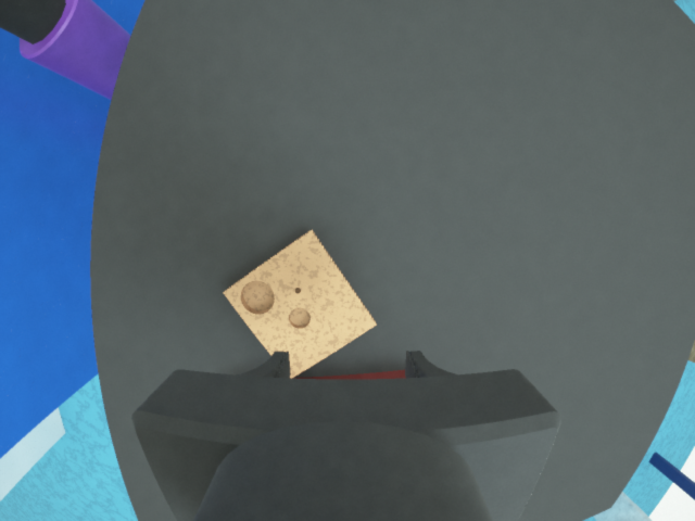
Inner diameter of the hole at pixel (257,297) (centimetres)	2.5 centimeters
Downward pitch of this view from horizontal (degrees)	80°
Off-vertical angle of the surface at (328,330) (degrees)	90°
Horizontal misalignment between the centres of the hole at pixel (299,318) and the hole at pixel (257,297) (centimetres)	3.4 centimeters
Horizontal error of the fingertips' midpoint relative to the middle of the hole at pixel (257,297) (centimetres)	5.9 centimeters
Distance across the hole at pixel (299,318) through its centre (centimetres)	1.6 centimeters
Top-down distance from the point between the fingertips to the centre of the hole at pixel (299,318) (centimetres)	2.8 centimeters
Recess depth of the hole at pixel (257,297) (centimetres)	0.9 centimeters
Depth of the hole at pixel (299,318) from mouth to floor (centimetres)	0.6 centimeters
